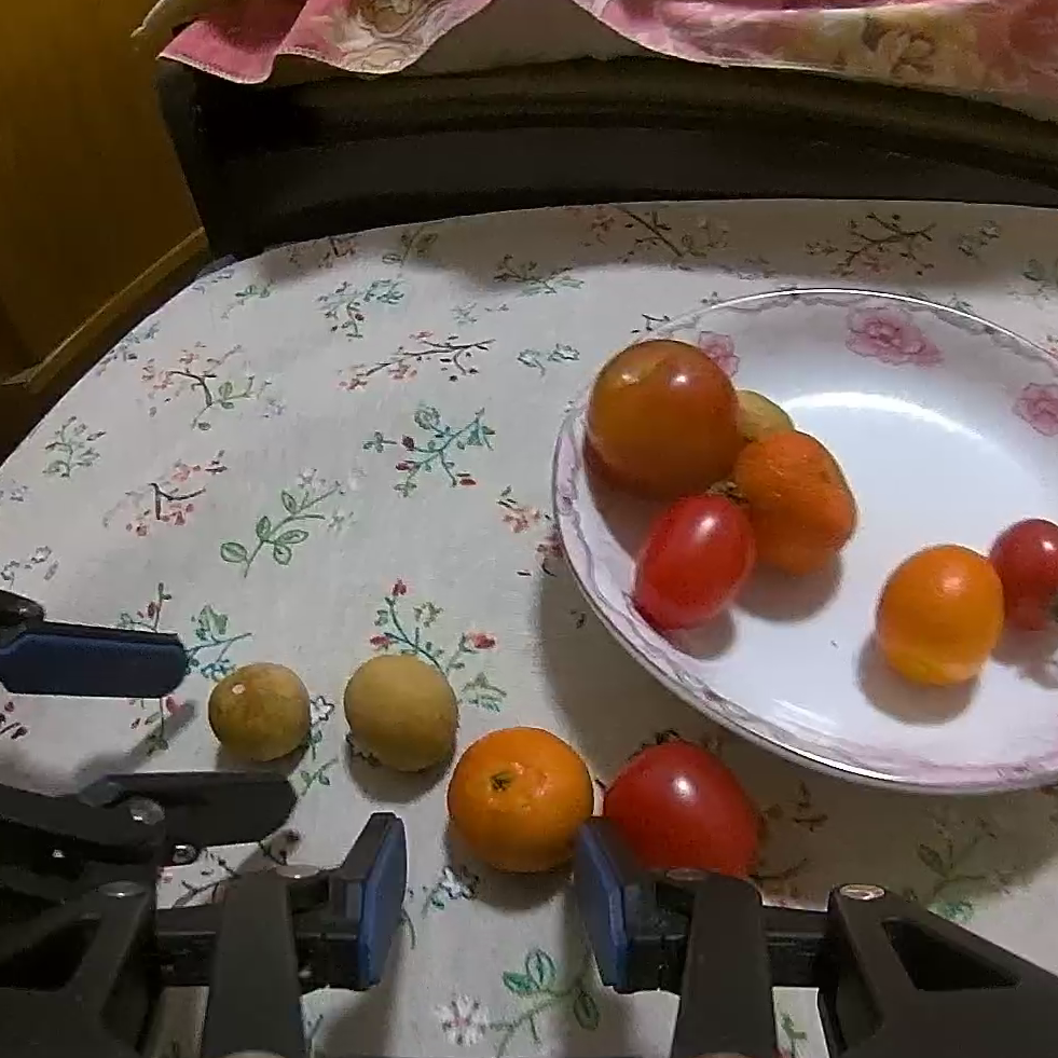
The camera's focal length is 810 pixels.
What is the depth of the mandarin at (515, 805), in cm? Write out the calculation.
Real size ≈ 3.2 cm
Edge pixels: (484, 865), (553, 733)
Size in pixels = √((553 − 484)² + (865 − 733)²) = 149 px
Distance = focal length × real size ÷ size in pixels = 810 × 3.2 ÷ 149 = 17.4 cm
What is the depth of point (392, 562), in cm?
24.6
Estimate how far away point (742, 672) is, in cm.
19.0
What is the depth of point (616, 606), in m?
0.179
